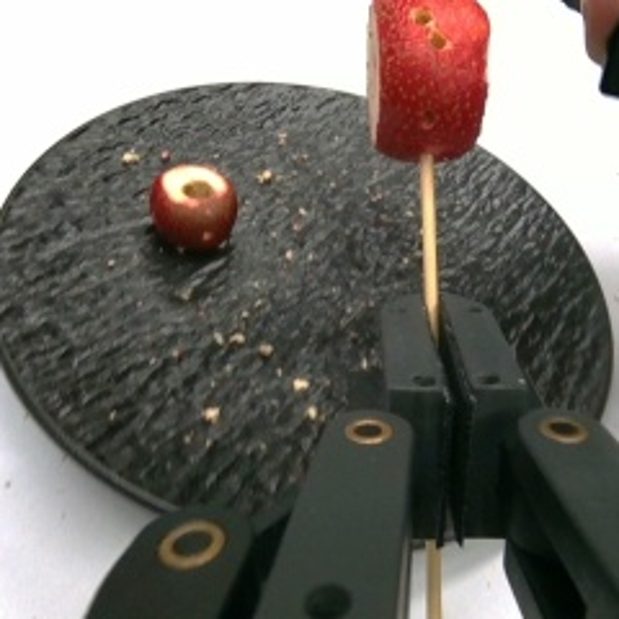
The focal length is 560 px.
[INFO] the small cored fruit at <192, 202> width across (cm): 2.8
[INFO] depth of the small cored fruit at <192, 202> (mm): 185
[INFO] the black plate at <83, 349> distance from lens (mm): 154
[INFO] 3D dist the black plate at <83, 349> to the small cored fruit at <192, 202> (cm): 5.9
